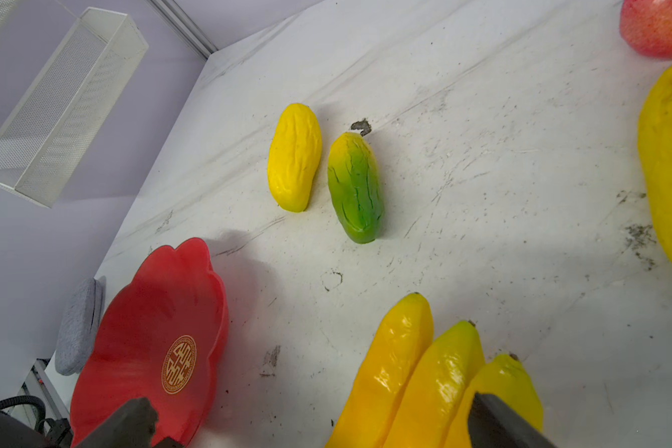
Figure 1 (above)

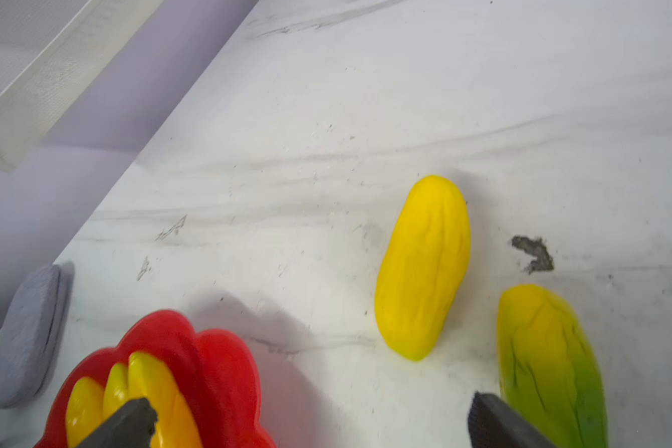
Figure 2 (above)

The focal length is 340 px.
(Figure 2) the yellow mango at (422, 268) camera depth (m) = 0.224
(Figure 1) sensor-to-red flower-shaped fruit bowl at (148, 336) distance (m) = 0.430
